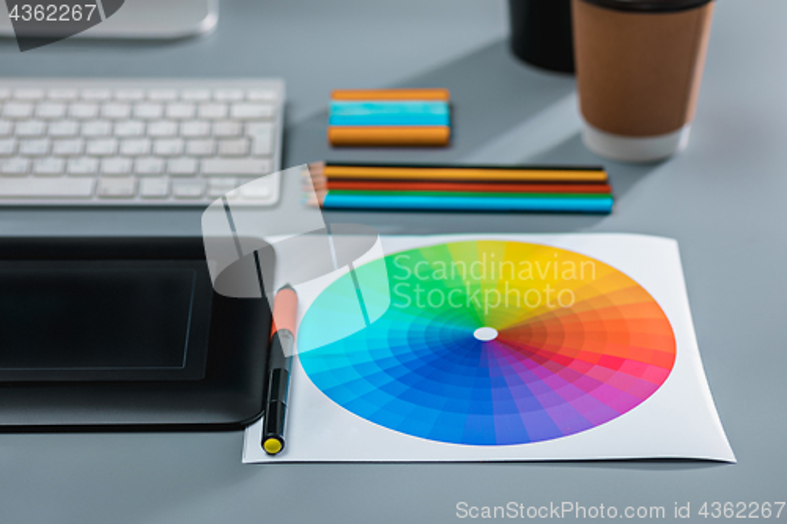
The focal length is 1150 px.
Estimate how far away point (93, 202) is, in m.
0.671
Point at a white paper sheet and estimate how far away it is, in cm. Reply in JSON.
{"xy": [616, 438], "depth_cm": 55.5}
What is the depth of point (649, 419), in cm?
56.2
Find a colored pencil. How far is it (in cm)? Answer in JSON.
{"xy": [463, 202], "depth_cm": 67.5}
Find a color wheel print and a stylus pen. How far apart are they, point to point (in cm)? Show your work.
Color wheel print: at (493, 345), depth ≈ 59.7 cm
Stylus pen: at (279, 370), depth ≈ 57.8 cm
Difference across the image ≈ 10.9 cm
Depth difference = 59.7 - 57.8 = 1.9 cm
Distance = sqrt(difference across the image^2 + depth difference^2) = sqrt(10.9^2 + 1.9^2) = 11.1 cm
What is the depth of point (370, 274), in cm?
63.7
